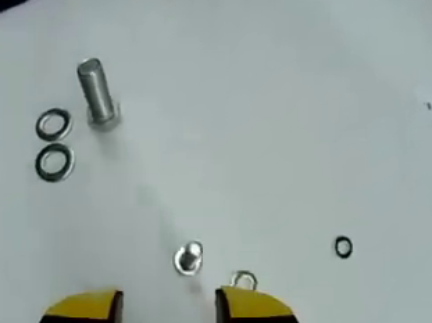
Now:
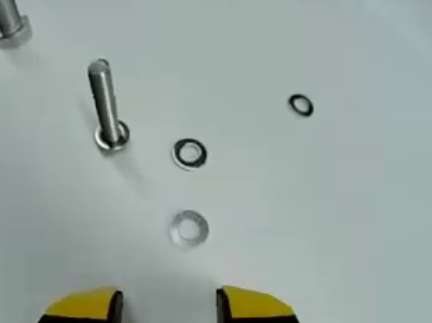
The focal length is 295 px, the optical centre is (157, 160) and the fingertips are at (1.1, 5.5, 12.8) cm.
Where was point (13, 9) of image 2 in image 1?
[106, 100]
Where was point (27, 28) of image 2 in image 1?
[117, 115]
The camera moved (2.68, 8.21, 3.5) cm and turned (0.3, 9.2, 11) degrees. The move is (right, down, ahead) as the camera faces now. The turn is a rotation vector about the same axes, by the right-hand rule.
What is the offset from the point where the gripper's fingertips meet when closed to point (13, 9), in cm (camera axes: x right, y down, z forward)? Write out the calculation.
Same point in image 1: (106, 100)
Lens distortion: too large to triangulate
Depth ≈ 18.5 cm
Right of the camera ≈ -11.1 cm
Down from the camera ≈ -11.7 cm
From the fingertips = (right, down, depth) - fingertips = (-11.1, -11.7, 18.5) - (1.1, 5.5, 12.8) = (-12.2, -17.2, 5.7) cm
Would closing now pinch that exact spot? no
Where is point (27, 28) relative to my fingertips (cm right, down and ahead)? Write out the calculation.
Same point in image 1: (117, 115)
Lens distortion: too large to triangulate
Depth ≈ 20.6 cm
Right of the camera ≈ -10.6 cm
Down from the camera ≈ -10.8 cm
From the fingertips = (right, down, depth) - fingertips = (-10.6, -10.8, 20.6) - (1.1, 5.5, 12.8) = (-11.7, -16.3, 7.8) cm
Would closing now pinch that exact spot? no
